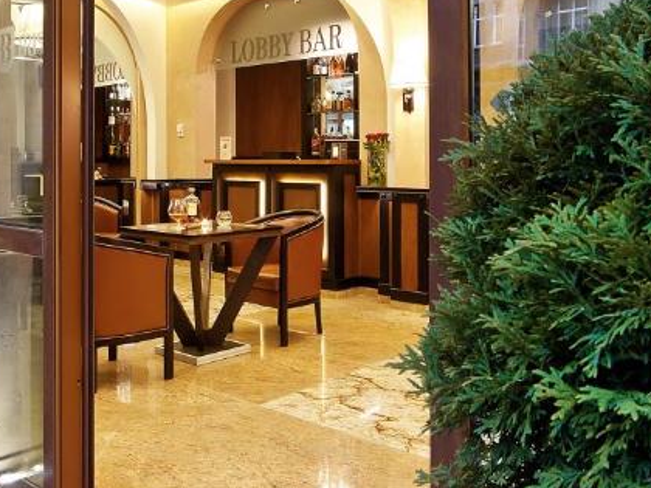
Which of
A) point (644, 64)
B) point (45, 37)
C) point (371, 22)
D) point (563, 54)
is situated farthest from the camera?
point (371, 22)

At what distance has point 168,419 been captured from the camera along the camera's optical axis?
4.08m

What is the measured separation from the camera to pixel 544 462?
0.76 meters

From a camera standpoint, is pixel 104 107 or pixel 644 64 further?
pixel 104 107

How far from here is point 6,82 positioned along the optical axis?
299 cm

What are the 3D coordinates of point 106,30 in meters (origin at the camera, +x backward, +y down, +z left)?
(-11.17, -3.36, 3.42)

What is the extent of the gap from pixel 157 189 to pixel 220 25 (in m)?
2.59

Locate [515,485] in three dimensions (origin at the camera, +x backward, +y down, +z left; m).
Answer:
(-0.81, 0.25, -0.20)

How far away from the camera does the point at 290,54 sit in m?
10.4

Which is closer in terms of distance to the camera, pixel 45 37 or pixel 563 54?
pixel 563 54

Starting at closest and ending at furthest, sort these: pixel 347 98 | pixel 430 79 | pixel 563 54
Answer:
1. pixel 563 54
2. pixel 430 79
3. pixel 347 98

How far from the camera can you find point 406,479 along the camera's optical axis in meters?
3.32

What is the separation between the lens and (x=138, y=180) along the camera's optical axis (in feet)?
35.4

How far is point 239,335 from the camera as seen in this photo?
6032 mm

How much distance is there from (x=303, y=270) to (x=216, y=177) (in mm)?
3932

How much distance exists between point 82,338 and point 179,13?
9.00 m

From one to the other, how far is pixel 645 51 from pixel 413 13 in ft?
22.4

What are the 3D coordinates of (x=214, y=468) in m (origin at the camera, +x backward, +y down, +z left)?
(-3.45, 0.99, 0.50)

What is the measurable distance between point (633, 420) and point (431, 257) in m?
0.76

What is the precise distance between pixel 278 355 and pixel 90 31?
10.5 feet

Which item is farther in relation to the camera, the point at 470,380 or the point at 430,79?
the point at 430,79

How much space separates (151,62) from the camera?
10.7 metres

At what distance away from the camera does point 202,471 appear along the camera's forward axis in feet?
11.2
